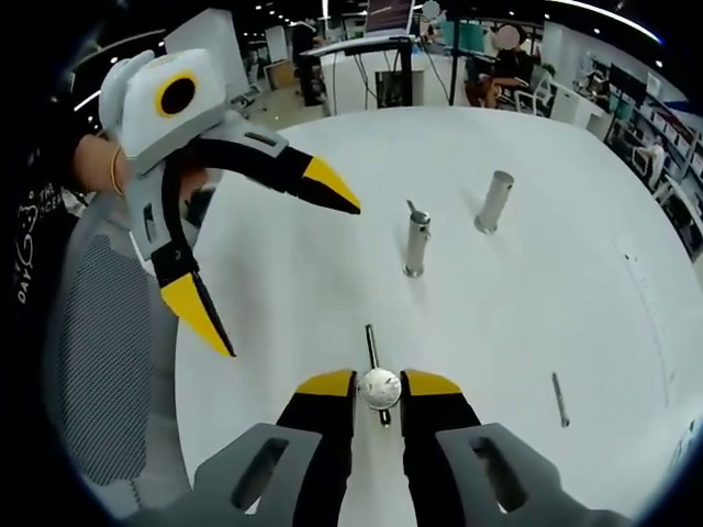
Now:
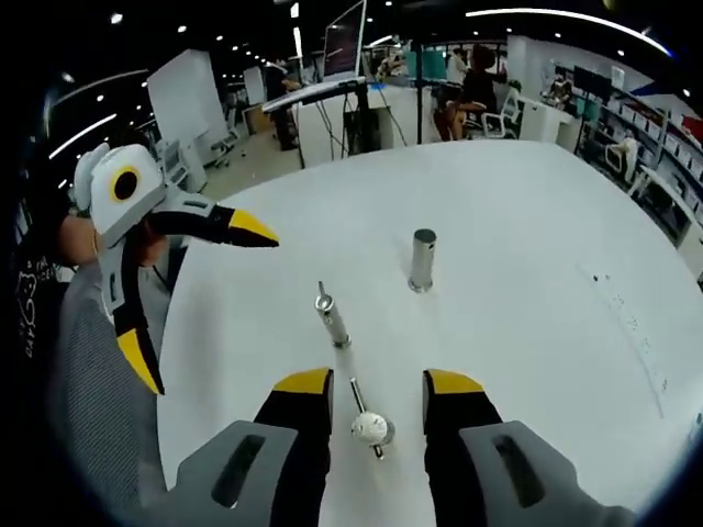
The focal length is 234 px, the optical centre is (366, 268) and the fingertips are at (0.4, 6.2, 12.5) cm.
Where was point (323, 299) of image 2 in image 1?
[418, 214]
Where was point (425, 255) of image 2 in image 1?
[501, 196]
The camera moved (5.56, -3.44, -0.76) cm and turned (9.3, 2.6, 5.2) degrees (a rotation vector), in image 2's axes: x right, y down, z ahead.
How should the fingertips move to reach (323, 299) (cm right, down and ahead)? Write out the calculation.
Same point in image 1: (418, 214)
Lens distortion: small
Without the rotation = (418, 214) rotated by (-9.3, -2.6, -5.2) degrees = (403, 249)
Shift in x = 403 - 323 = 80 px
Pixels from centre = 403 - 366 = 37 px
Depth = (focal length · move right - pixels from centre · move ahead) / shift = (234 · 5.56 - 37 · (-0.76)) / 80 = (1301.04 - (-28.12)) / 80 = 1329.16 / 80 = 16.6 cm
Right of the camera = (x - centre x) · depth / focal length = (323 - 366) · 16.6 / 234 = -3.1 cm
Down from the camera = (y - centre y) · depth / focal length = (299 - 268) · 16.6 / 234 = 2.2 cm
From the fingertips = (right, down, depth) - fingertips = (-3.1, 2.2, 16.6) - (0.4, 6.2, 12.5) = (-3.5, -4.0, 4.1) cm
Is that point where the fingertips would close? no
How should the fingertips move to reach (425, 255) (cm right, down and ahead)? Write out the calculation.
Same point in image 1: (501, 196)
Lens distortion: too large to triangulate
Estimated depth ≈ 19.7 cm
Right of the camera = (x - centre x) · depth / focal length = (425 - 366) · 19.7 / 234 = 5.0 cm
Down from the camera = (y - centre y) · depth / focal length = (255 - 268) · 19.7 / 234 = -1.1 cm
From the fingertips = (right, down, depth) - fingertips = (5.0, -1.1, 19.7) - (0.4, 6.2, 12.5) = (4.6, -7.3, 7.2) cm
Is that point where the fingertips would close? no
